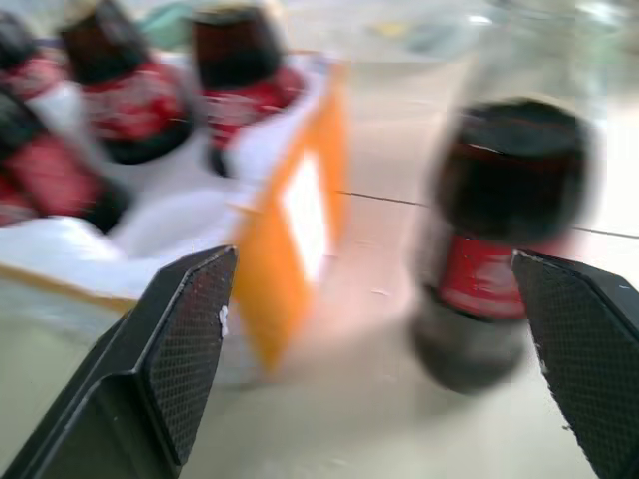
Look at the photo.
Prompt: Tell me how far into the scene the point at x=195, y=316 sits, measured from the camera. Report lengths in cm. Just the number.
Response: 7.4

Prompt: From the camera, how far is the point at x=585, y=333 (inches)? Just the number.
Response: 2.8

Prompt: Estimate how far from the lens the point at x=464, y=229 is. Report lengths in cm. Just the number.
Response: 12.1

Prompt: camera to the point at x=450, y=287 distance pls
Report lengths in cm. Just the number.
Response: 13.7

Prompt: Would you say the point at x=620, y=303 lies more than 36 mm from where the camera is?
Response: yes

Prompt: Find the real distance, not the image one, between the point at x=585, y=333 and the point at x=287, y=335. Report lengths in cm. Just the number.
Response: 15.2

